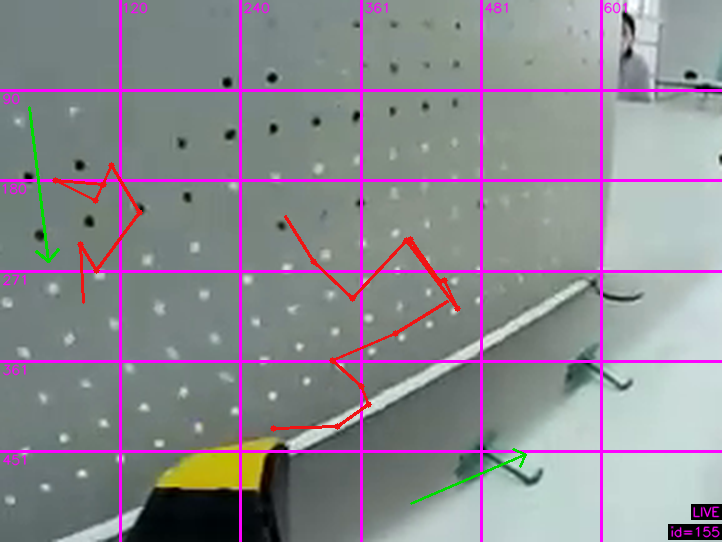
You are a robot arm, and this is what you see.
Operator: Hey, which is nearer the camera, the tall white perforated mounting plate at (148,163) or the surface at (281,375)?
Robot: tall white perforated mounting plate at (148,163)
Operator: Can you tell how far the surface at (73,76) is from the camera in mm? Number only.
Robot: 198
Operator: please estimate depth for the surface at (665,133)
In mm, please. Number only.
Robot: 1228
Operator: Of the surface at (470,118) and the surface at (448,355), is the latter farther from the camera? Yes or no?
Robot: yes
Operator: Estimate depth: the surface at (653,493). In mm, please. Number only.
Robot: 259
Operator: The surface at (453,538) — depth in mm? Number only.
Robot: 263
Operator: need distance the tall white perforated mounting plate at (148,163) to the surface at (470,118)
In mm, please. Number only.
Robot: 213
